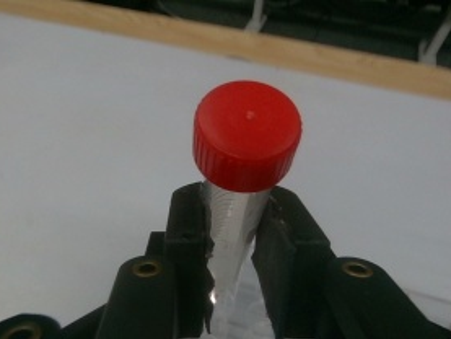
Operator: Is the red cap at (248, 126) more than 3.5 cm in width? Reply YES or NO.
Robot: NO
